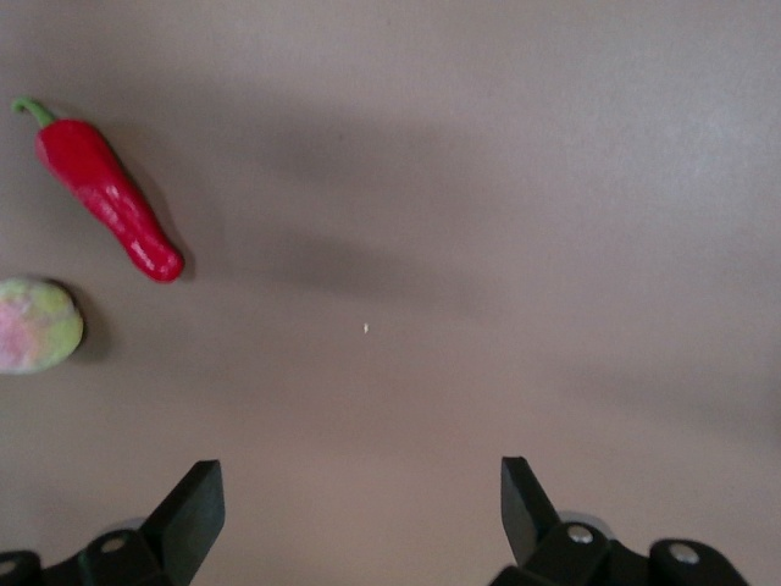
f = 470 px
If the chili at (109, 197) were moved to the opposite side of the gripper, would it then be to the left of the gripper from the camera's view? no
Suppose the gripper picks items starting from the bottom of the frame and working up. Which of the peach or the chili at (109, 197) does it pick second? the chili
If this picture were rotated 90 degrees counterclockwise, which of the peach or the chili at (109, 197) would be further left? the chili
